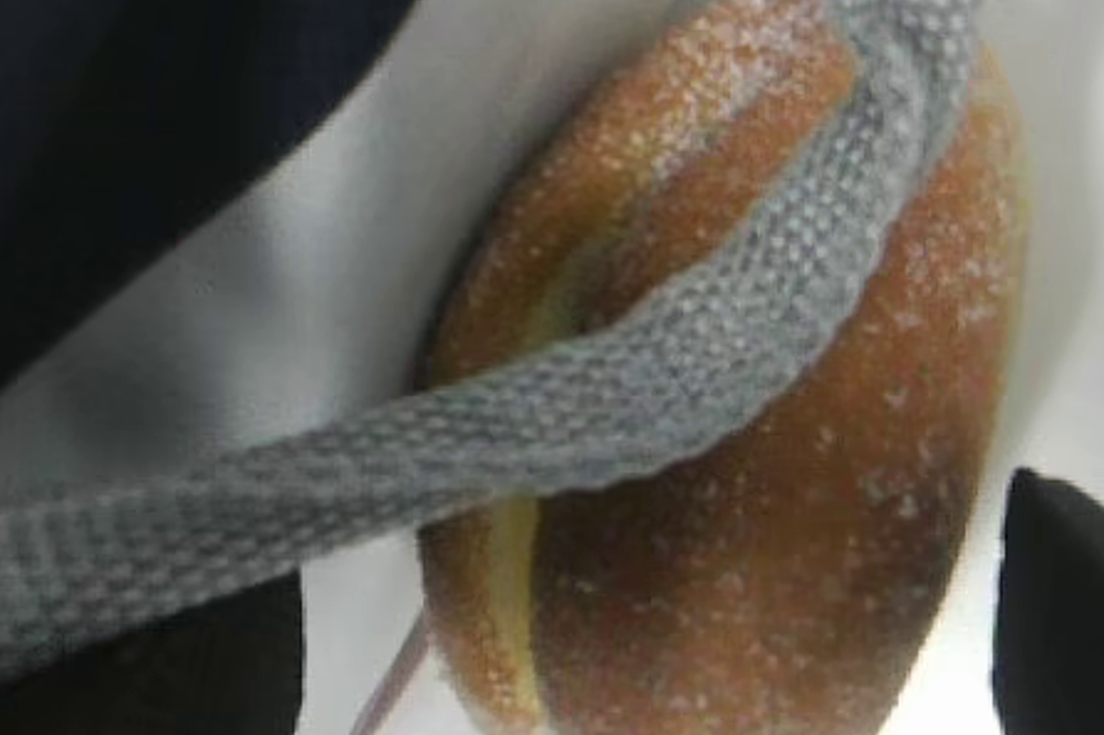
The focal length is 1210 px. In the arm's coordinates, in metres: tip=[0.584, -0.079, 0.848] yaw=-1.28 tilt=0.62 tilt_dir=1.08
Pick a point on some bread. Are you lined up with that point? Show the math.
Bread: pixel (681, 647)
Spot straight below the gripper: (645, 565)
Offset right in the image ~ 0.003 m
Offset up in the image ~ -0.008 m
Image right, in the arm's axes = (cos(yaw), sin(yaw)) = (cos(-1.28), sin(-1.28)) = (0.287, -0.958)
Image up, in the arm's axes = (-sin(yaw), cos(yaw)) = (0.958, 0.287)
Move = offset right * image right + offset up * image up = 0.003 * (0.287, -0.958) + (-0.008) * (0.958, 0.287) = (-0.007, -0.005) m
Target = tip + move = (0.584, -0.079) + (-0.007, -0.005) = (0.577, -0.084) m
Length of the move = sqrt((-0.007)**2 + (-0.005)**2) = 0.009 m
Lined up (within 0.02 m)? 0.009 < 0.02, so yes
